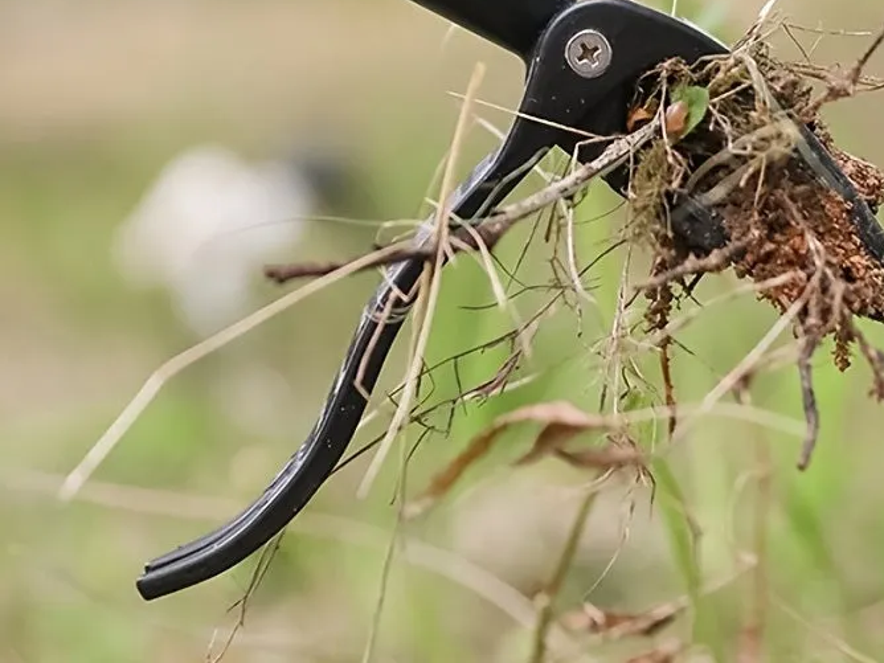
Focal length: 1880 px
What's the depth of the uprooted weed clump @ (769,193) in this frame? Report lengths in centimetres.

Approximately 32.9 centimetres

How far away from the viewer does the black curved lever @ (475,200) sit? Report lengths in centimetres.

Approximately 33.1 centimetres

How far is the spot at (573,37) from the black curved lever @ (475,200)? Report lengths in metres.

Approximately 0.034 metres

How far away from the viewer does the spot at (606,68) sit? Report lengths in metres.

Approximately 0.335 metres

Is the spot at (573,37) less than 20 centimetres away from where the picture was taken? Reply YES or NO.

NO

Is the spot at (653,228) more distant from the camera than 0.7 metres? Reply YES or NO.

NO

